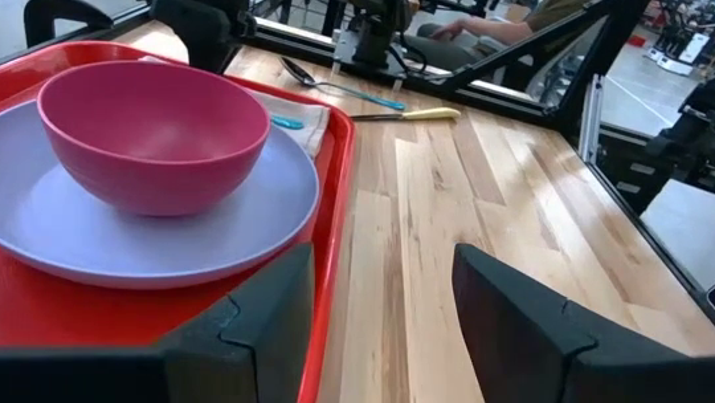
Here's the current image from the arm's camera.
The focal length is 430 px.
The surface at (652, 141): less than 40cm from camera?

nope

the depth at the surface at (129, 219) (centimetres)? Digits only.

31.2

what is distance of the surface at (90, 178) to the camera
Give it in centimetres. Digits only.

25.5

Which has more distance from the camera: the surface at (495, 216) or the surface at (53, 186)?

surface at (495, 216)

Please tell me whether the surface at (466, 224) or the surface at (419, 375) is farther from the camera.

surface at (466, 224)

